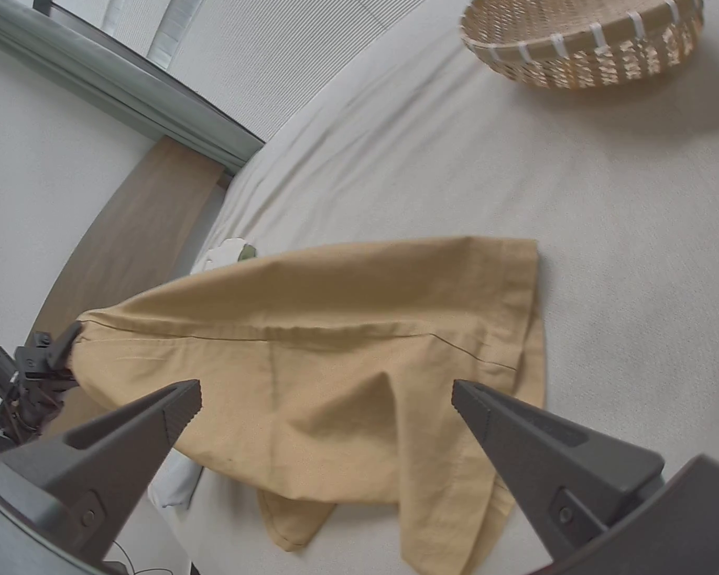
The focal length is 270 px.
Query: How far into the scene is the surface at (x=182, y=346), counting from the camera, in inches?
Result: 8.7 inches
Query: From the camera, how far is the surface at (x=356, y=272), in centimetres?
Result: 20.3 centimetres
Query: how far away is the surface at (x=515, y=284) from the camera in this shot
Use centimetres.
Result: 17.0 centimetres
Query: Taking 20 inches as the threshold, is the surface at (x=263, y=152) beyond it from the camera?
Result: Yes
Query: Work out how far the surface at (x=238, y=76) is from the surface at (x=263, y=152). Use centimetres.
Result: 39.6 centimetres
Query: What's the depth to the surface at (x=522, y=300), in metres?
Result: 0.167 metres
